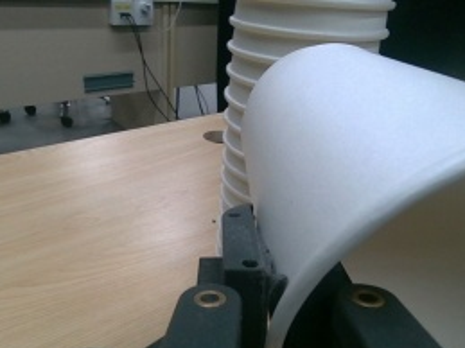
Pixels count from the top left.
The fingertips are 139 mm off the table.
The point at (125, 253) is 0 mm above the table.
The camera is 205 mm above the table.
